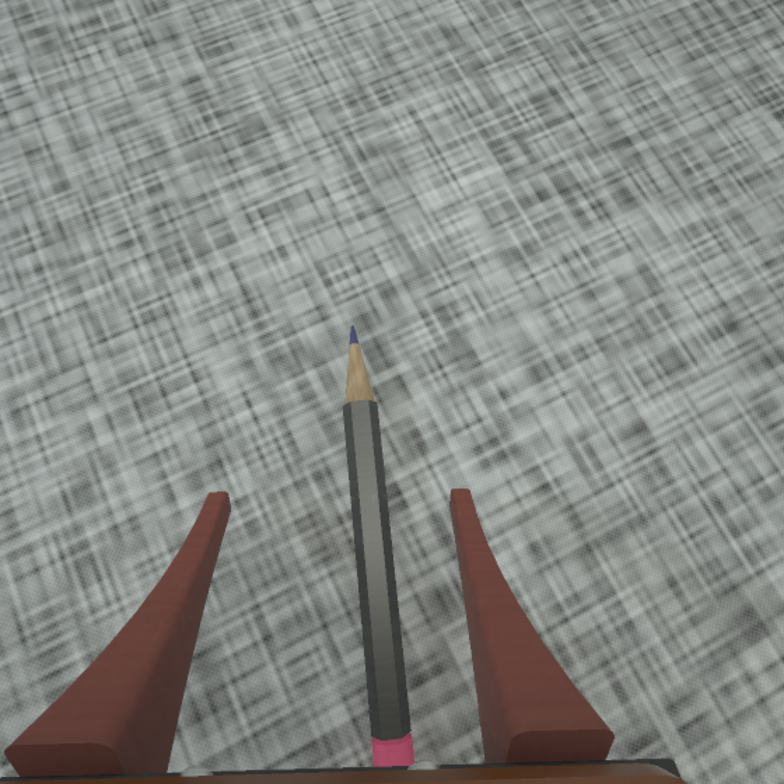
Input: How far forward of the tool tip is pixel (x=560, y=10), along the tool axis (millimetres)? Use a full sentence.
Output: Along the gripper's pointing direction, pixel (x=560, y=10) lies ahead of the fingertips by 147 mm.
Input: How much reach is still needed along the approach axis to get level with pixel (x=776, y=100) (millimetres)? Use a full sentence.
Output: Projected onto the approach axis, the distance from the fingertips to pixel (x=776, y=100) comes to 117 mm.
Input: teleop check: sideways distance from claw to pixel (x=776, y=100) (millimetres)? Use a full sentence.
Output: The lateral shift required before the jaws line up with pixel (x=776, y=100) is 167 mm to the right.
